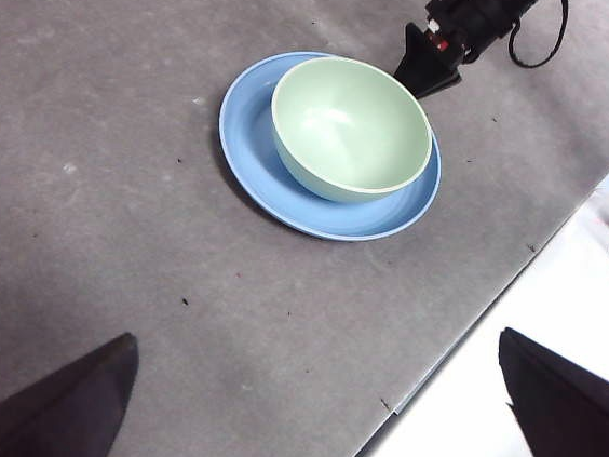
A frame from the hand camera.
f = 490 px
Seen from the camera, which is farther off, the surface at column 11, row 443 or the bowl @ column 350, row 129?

The bowl @ column 350, row 129

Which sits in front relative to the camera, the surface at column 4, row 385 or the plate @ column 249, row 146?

The surface at column 4, row 385

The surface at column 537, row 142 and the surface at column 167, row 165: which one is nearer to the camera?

The surface at column 167, row 165

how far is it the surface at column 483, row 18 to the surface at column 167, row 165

300 millimeters

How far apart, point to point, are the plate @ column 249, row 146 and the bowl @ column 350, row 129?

101 millimeters

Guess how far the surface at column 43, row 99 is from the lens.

400 millimeters

